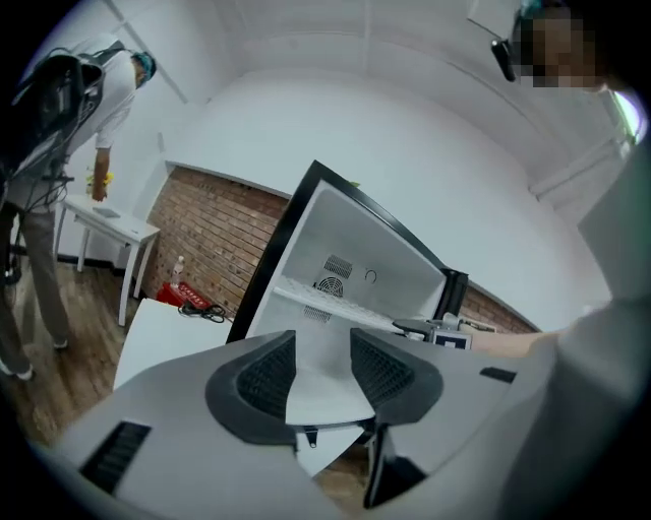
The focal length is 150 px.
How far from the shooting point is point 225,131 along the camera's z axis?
1.012m

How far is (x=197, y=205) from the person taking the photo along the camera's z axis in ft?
3.568

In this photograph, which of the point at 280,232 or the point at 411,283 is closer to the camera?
the point at 280,232

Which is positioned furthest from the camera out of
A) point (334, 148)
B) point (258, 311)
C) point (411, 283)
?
point (334, 148)

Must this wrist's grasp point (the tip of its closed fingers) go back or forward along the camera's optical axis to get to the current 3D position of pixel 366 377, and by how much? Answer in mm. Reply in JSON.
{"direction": "back", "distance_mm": 19}

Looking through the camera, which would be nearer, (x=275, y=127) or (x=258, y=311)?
(x=258, y=311)

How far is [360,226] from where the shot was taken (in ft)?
0.878

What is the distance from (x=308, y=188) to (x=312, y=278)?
0.904 ft

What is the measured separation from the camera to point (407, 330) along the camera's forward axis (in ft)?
0.861

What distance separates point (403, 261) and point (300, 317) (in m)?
0.310

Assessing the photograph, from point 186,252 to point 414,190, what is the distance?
174.5 centimetres

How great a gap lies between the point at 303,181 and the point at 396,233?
0.172 meters

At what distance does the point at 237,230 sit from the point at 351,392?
1.121 metres

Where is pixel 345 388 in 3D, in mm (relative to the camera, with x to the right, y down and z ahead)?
(61, 389, 373)

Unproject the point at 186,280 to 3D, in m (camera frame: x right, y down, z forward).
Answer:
(-1.092, 0.181, 0.965)

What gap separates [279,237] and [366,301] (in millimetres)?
402

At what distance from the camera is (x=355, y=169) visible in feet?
2.861

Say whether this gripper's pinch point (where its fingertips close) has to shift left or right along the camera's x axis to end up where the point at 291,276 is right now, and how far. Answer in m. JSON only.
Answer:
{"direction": "left", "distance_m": 0.097}

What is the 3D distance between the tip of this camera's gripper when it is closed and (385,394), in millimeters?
56

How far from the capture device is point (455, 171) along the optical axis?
0.831 meters

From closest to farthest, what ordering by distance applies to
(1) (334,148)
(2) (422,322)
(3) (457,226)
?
(2) (422,322)
(3) (457,226)
(1) (334,148)

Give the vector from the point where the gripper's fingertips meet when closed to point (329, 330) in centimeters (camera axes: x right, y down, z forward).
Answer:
(0.5, 17.3, 34.1)

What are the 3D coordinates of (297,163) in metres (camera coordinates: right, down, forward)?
(-0.179, -0.625, 0.903)

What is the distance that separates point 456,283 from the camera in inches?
11.98

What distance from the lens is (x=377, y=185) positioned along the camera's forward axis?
0.849 metres

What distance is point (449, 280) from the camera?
321mm

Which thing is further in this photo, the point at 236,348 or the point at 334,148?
the point at 334,148
